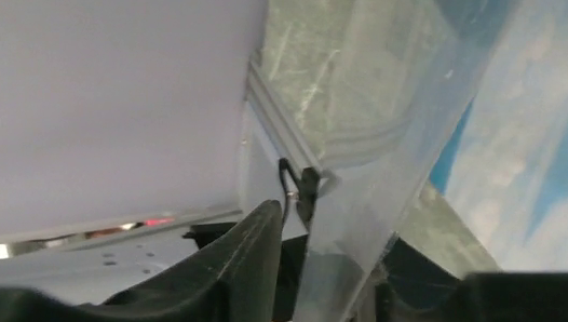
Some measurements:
camera-to-surface at x=151, y=125 distance:
64.1 cm
the surface at x=409, y=205 distance from viewpoint:
35.3 cm
depth at the surface at x=423, y=230:
34.4 cm
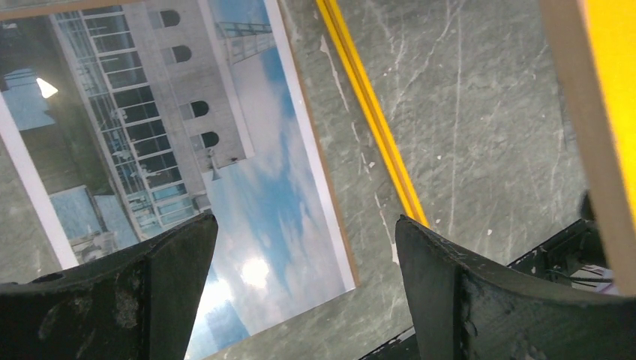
camera-to-surface at x=35, y=114 distance:
31.0 cm
the surface at x=98, y=102 distance from viewpoint:
32.7 cm
depth at the surface at x=529, y=61:
51.9 cm
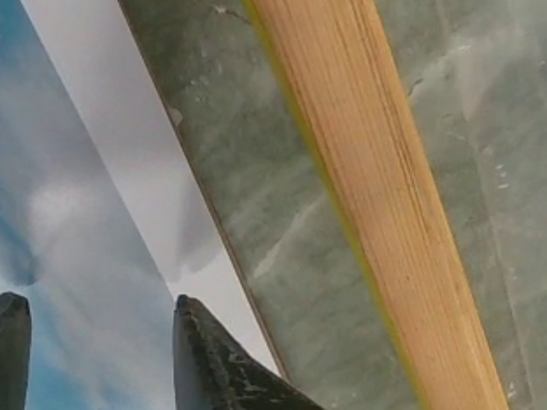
camera-to-surface at x=421, y=109 distance:
15.8 cm
the surface at x=107, y=118 distance from viewpoint:
13.6 cm
depth at the surface at x=325, y=268:
17.4 cm
